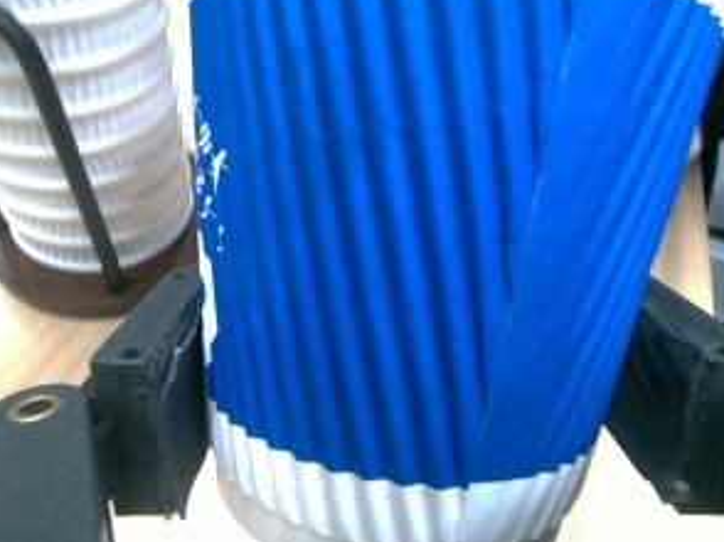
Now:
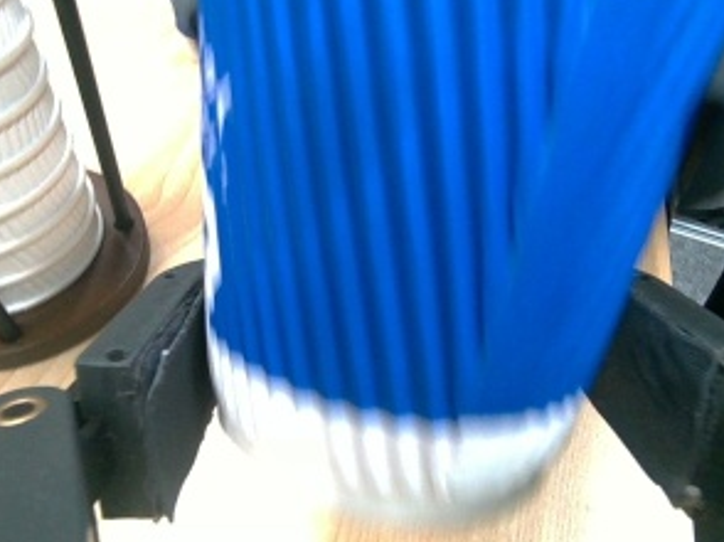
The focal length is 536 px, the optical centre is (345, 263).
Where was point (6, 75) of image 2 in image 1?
[149, 52]
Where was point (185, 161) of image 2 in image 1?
hidden
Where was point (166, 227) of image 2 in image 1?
hidden
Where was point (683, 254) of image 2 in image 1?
hidden
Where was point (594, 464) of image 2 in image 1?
hidden
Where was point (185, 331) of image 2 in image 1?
on the gripper
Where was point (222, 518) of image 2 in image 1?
hidden
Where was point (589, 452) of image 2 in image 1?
hidden
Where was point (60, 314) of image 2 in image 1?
[159, 271]
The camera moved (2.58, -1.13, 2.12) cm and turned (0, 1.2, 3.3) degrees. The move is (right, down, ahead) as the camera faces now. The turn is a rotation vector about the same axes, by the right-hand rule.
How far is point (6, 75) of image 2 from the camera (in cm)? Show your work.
Same point in image 1: (149, 52)
Lens distortion: small
Corrected for the turn = (149, 52) rotated by (0, -1.2, -3.3) degrees = (124, 62)
Parallax in x = 124 − 6 = 118 px
Pixels from centre = 124 − 345 = -221 px
Depth = (focal length × move right − pixels from centre × move ahead) / parallax = (536 × 2.58 − (-221) × 2.12) / 118 = (1382.88 − (-468.52)) / 118 = 1851.4 / 118 = 15.7 cm
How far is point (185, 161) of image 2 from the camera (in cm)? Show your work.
Same point in image 1: hidden, so can't triangulate
Estimated depth ≈ 28.5 cm
